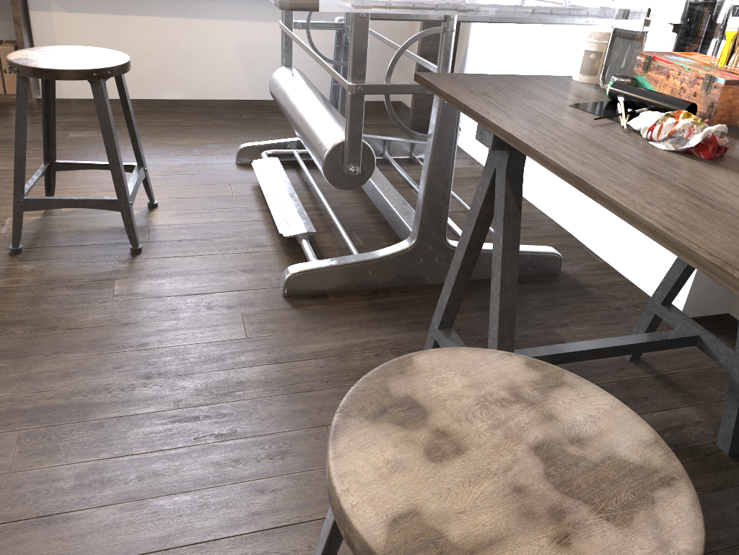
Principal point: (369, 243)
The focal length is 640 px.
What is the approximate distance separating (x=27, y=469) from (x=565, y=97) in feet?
3.86

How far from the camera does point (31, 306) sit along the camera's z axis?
1.58 meters

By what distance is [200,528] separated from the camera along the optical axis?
3.46 feet

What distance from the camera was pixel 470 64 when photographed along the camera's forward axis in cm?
290

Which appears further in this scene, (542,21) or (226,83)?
(226,83)

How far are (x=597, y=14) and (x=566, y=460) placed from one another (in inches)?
49.6

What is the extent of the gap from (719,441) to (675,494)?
37.9 inches

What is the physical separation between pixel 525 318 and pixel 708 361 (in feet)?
1.51

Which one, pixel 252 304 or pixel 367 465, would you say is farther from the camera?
pixel 252 304

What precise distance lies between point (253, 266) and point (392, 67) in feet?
2.27

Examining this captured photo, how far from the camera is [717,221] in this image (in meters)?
0.69

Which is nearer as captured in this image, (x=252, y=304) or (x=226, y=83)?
(x=252, y=304)

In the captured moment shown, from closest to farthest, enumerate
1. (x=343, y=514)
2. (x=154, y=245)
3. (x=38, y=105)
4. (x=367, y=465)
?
(x=343, y=514) → (x=367, y=465) → (x=154, y=245) → (x=38, y=105)

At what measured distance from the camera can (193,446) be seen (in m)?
1.22

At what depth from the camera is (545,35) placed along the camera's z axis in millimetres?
2330

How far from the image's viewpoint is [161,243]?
1.93 metres

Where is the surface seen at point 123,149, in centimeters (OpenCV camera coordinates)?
(-101, -39, 263)

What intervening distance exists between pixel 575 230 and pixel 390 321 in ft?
2.98

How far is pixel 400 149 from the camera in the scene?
9.23ft

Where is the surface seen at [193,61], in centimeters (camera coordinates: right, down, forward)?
(-91, -94, 331)

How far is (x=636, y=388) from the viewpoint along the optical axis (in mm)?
1496

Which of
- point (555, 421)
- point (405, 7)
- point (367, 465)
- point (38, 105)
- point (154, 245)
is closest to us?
point (367, 465)

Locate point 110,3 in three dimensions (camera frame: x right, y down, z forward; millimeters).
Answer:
(-1244, -1153, 3073)
